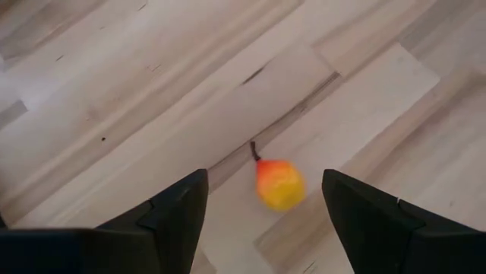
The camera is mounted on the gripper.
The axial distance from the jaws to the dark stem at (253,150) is 2.5 in.
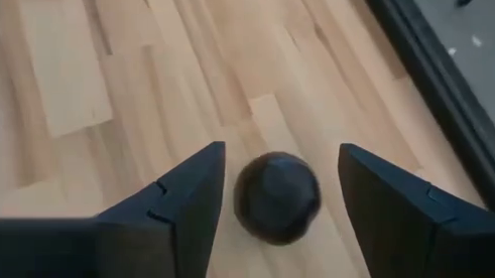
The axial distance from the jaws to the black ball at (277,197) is 2.5 in.
